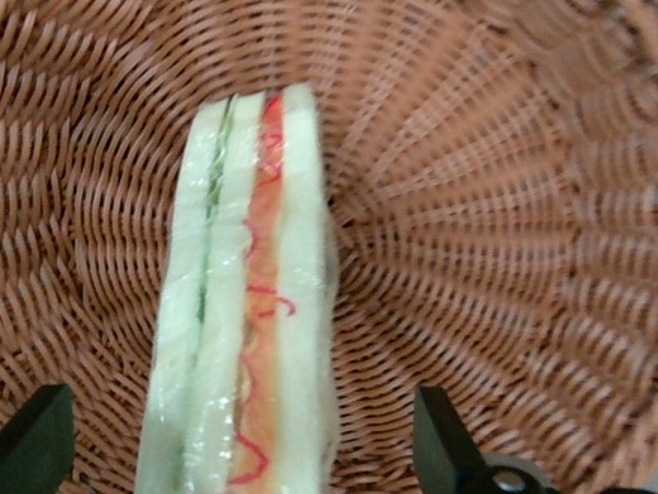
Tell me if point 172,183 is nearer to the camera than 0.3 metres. yep
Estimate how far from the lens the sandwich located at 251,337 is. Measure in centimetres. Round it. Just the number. 17
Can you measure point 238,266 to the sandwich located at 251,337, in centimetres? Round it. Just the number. 2
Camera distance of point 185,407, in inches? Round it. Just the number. 6
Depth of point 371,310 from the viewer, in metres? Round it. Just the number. 0.26
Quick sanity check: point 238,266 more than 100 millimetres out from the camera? yep
